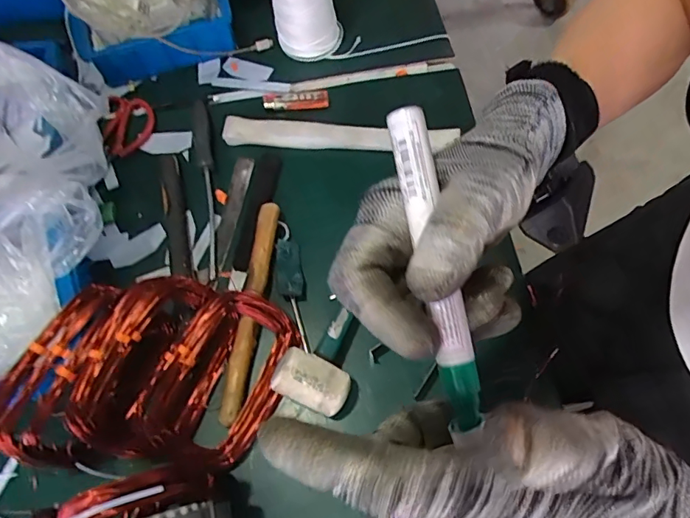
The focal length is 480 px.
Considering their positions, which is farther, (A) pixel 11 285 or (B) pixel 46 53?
(B) pixel 46 53

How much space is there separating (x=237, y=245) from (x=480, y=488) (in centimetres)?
47.8

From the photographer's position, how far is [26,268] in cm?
50.3

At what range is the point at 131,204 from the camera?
619 millimetres

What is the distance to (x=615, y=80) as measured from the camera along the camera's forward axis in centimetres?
29.1

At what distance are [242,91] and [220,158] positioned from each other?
0.11m

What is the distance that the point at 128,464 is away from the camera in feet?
1.61

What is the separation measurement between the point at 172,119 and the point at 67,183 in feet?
0.64

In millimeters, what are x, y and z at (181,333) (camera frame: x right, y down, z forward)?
(-172, 79, 529)

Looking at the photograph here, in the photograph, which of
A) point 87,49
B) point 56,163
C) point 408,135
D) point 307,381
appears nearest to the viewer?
point 408,135

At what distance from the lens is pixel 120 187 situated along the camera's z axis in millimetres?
626

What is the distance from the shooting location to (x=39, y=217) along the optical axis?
1.684ft

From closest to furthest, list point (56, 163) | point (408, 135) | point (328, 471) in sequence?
point (328, 471) → point (408, 135) → point (56, 163)

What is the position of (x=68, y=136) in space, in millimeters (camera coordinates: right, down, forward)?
(-284, -126, 526)

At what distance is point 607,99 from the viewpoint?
0.30 meters

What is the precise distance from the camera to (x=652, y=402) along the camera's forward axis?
13.39 inches

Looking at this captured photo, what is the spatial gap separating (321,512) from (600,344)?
31.6 cm

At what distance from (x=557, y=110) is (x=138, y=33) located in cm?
54.1

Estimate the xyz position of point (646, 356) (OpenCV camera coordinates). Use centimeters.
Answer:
(22.7, 7.3, 34.8)

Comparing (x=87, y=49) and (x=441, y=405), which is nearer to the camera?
(x=441, y=405)

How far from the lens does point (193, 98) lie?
0.67m

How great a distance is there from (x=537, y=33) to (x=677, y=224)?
5.017 feet

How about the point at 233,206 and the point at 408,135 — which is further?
the point at 233,206
